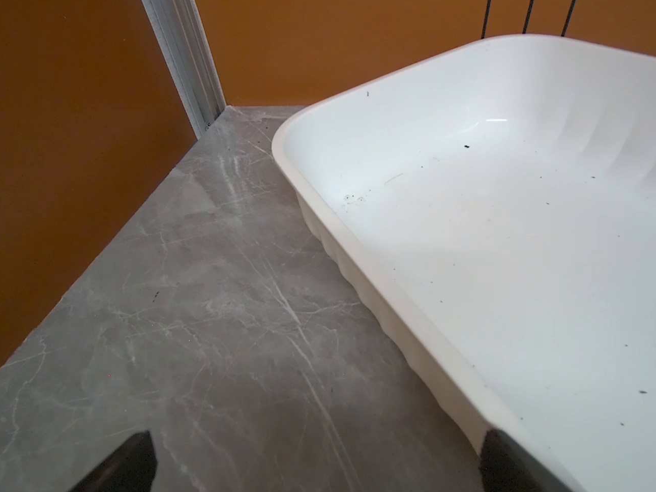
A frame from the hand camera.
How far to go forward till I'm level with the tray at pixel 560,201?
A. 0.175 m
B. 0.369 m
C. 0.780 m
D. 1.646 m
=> A
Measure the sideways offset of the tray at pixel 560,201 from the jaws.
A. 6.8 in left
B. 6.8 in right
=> B
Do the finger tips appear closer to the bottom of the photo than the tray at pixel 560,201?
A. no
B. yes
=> B
